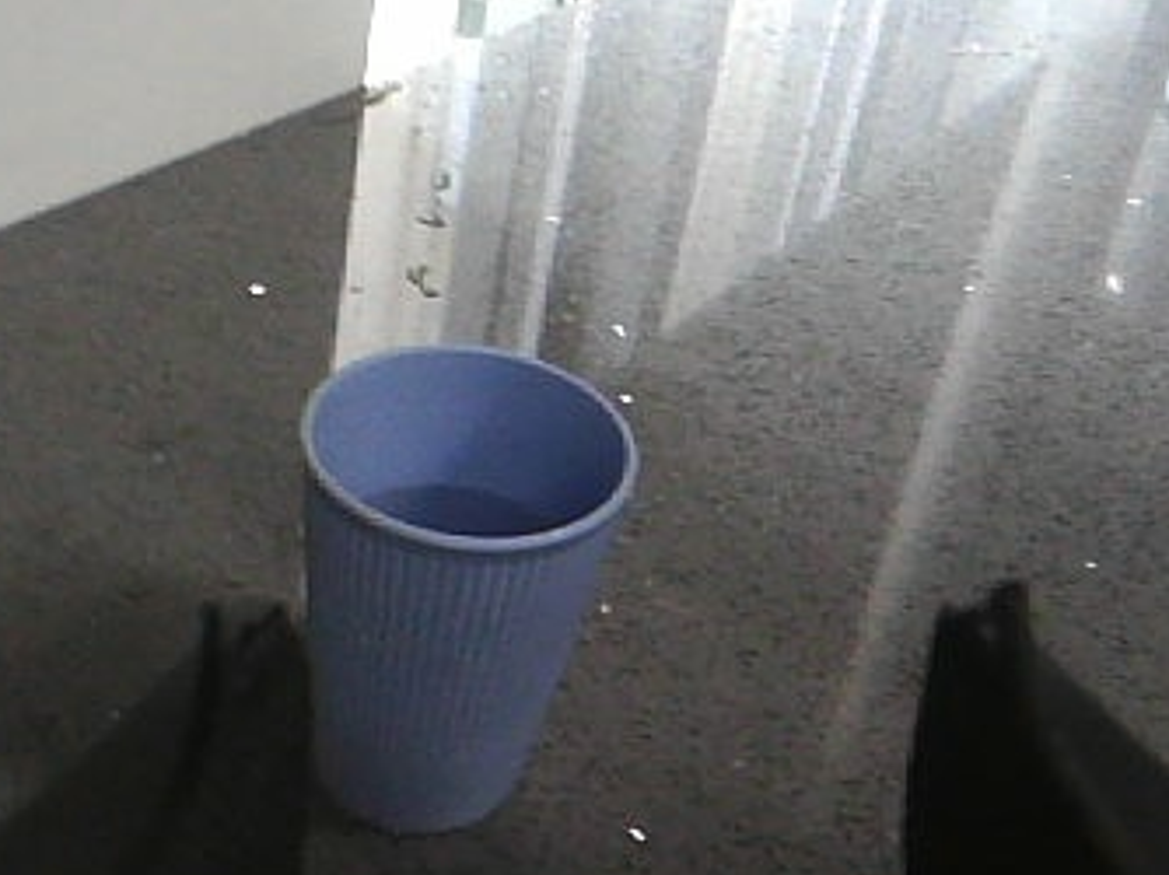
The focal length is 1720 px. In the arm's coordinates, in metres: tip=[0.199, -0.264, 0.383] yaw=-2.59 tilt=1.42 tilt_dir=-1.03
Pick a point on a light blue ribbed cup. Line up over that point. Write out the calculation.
Light blue ribbed cup: at (453, 589)
Going straight down, the gripper lands: below the picture
Error right in the picture ≈ -0.018 m
Error up in the picture ≈ 0.217 m
Picture right, in the arm's axes = (cos(yaw), sin(yaw)) = (cos(-2.59), sin(-2.59)) = (-0.852, -0.524)
Picture up, in the arm's axes = (-sin(yaw), cos(yaw)) = (0.524, -0.852)
Move = error right × picture right + error up × picture up = -0.018 × (-0.852, -0.524) + 0.217 × (0.524, -0.852) = (0.129, -0.175) m
New position = tip + move = (0.199, -0.264) + (0.129, -0.175) = (0.328, -0.439) m
Distance to move = √(0.129² + (-0.175)²) = 0.217 m
Already lined up (within 0.02 m)? 0.217 ≥ 0.02, so no
